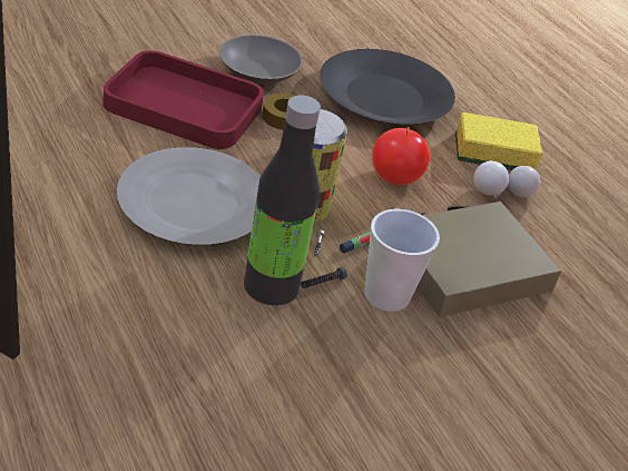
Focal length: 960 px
How far back from the lens is the box at (483, 261) in metres? 1.05 metres
With the surface at (359, 413) as zero, what's the depth of the tray at (184, 99) in metres? 0.34 metres
Checking: how far is the sponge at (497, 141) from my camera right now in metres? 1.23 metres
distance from camera to the surface at (287, 262) in metres? 0.96 metres
So is the surface at (511, 111) further from the camera than 2.7 metres, would you say? no
What's the depth to the bowl at (261, 58) in metres? 1.36 metres
